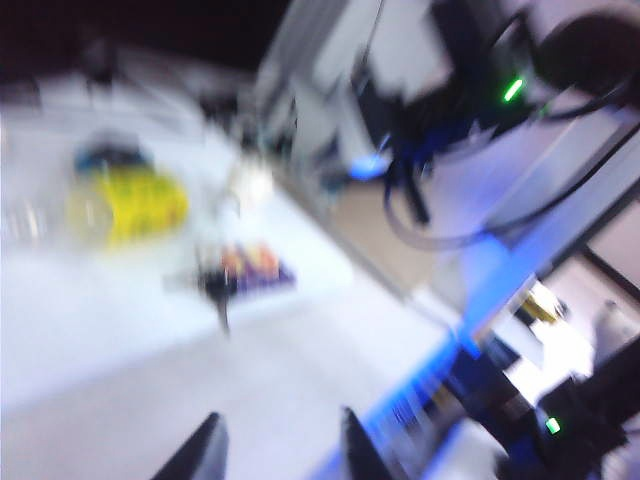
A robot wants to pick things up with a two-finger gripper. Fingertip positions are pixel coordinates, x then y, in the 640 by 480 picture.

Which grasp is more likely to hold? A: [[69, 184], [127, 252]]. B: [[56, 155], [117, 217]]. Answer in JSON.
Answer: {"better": "A", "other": "finger_hits_object"}

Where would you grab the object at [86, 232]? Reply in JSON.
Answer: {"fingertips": [[66, 188], [135, 245]]}

